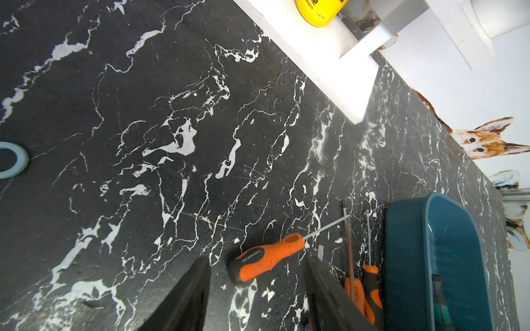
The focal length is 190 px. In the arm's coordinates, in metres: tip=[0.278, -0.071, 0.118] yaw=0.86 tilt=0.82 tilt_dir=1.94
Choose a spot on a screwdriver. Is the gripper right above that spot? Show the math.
Screwdriver: at (258, 260)
Where the gripper would land: (210, 237)
Offset right in the picture ≈ 0.047 m
Offset up in the picture ≈ -0.022 m
Picture right, in the arm's axes = (cos(yaw), sin(yaw)) = (cos(0.86), sin(0.86)) = (0.652, 0.758)
Picture up, in the arm's axes = (-sin(yaw), cos(yaw)) = (-0.758, 0.652)
Move = offset right × picture right + offset up × picture up = 0.047 × (0.652, 0.758) + (-0.022) × (-0.758, 0.652) = (0.047, 0.021) m
New position = tip + move = (0.278, -0.071) + (0.047, 0.021) = (0.325, -0.050) m
Length of the move = √(0.047² + 0.021²) = 0.051 m
Lined up (within 0.02 m)? 0.051 ≥ 0.02, so no
